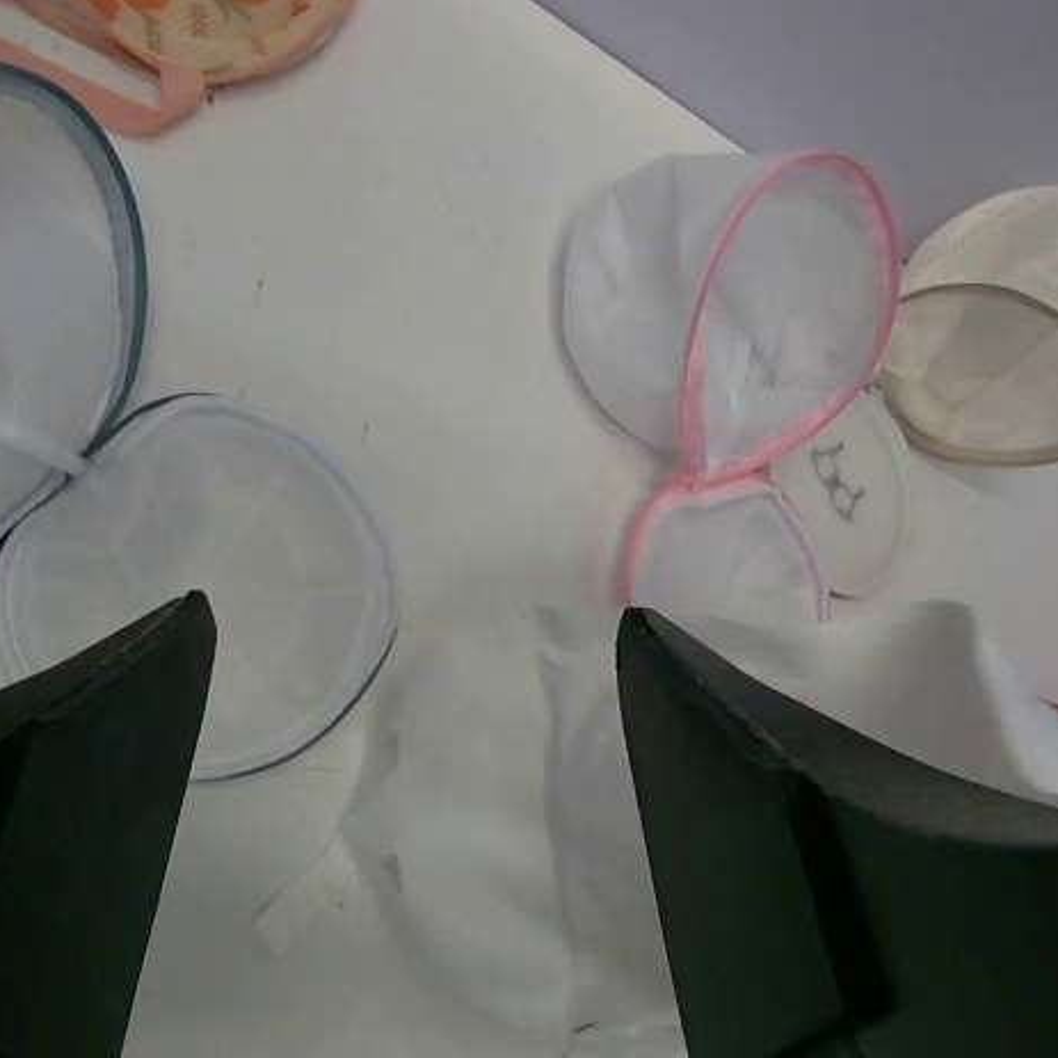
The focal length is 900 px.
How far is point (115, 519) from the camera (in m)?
0.36
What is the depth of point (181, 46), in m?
0.42
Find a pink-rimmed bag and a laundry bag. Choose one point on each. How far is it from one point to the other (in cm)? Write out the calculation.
Pink-rimmed bag: at (730, 302), depth ≈ 52.7 cm
Laundry bag: at (1013, 332), depth ≈ 61.9 cm
Difference in the image plane ≈ 22.8 cm
Depth difference = 61.9 − 52.7 = 9.2 cm
Straight-line distance = √(difference in the image plane² + depth difference²) = √(22.8² + 9.2²) = 24.6 cm
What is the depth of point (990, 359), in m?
0.66
